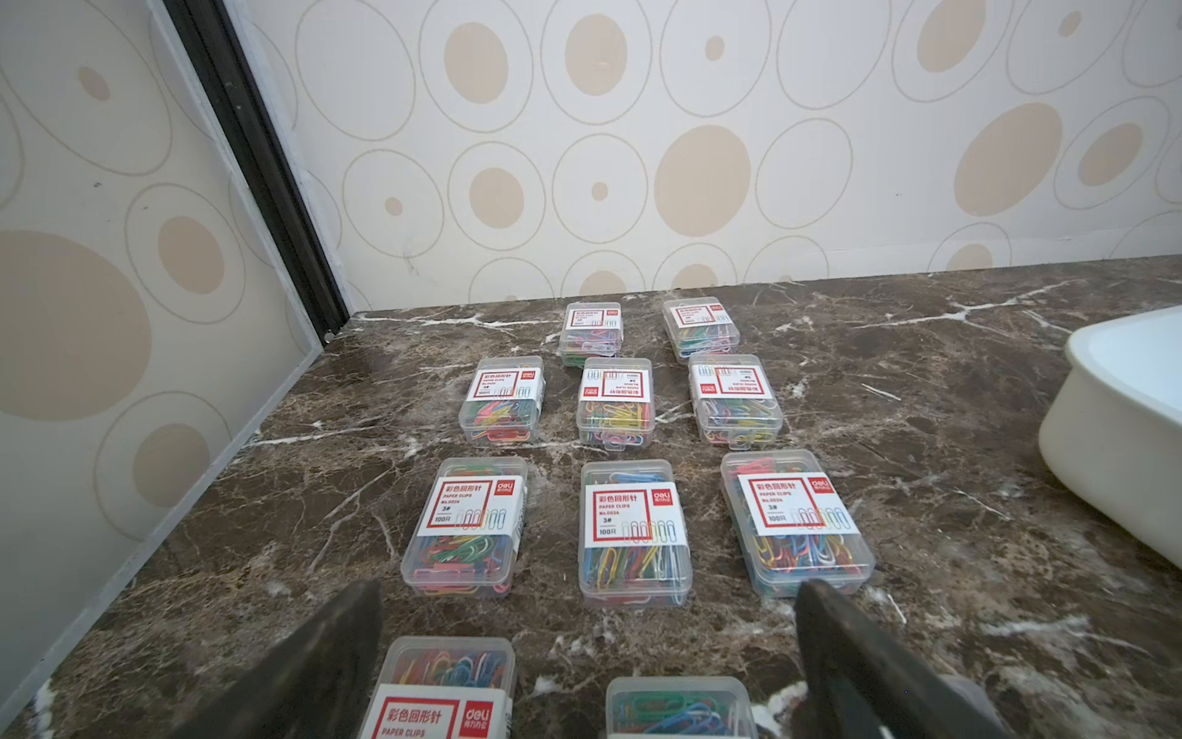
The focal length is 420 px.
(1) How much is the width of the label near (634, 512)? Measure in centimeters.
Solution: 3.0 cm
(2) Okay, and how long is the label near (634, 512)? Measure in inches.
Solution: 1.9 in
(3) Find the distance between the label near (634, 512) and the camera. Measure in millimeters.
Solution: 207 mm
